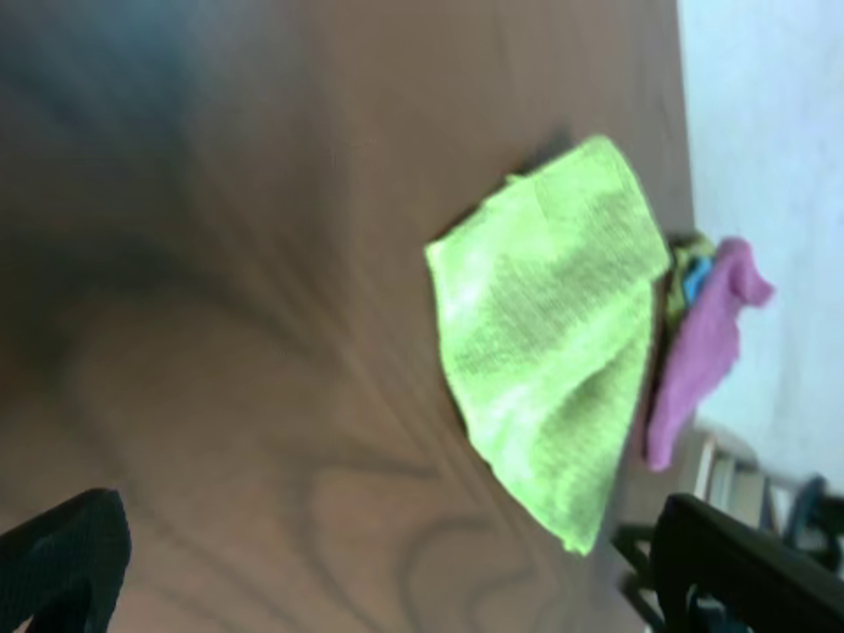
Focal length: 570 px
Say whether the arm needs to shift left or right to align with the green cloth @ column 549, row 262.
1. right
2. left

1

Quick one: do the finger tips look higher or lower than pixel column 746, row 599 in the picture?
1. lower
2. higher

2

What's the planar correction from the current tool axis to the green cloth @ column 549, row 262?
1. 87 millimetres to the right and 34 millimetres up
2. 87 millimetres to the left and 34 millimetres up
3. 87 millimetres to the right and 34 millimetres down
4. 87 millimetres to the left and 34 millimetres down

3

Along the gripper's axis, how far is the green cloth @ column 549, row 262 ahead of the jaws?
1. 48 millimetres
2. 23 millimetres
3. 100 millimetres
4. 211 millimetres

4

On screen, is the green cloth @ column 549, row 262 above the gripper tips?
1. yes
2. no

1

